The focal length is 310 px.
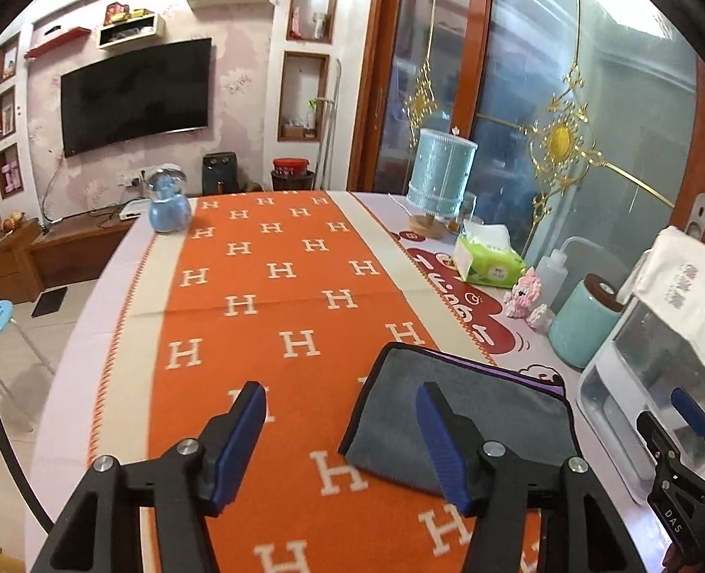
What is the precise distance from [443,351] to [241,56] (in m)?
2.060

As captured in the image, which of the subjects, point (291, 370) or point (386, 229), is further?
point (386, 229)

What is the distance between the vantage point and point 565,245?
1.529 feet

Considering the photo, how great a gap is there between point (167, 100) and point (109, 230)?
891mm

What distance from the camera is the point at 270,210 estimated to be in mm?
735

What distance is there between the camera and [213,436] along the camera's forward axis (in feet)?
0.242

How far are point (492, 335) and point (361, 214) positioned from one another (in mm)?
465

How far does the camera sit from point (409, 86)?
1.097 m

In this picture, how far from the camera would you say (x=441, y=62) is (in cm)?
86.0

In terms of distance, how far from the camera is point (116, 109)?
4.160ft

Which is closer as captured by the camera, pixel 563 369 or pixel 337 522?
pixel 337 522

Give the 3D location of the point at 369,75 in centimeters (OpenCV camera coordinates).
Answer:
(9.7, -107.6, 128.5)

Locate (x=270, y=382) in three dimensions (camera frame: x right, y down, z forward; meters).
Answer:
(-0.093, 0.109, 0.327)

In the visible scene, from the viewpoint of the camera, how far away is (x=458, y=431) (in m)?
0.081

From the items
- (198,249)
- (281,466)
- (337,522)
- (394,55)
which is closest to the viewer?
(337,522)

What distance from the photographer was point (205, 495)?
55mm

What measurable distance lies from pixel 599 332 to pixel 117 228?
2.138 meters
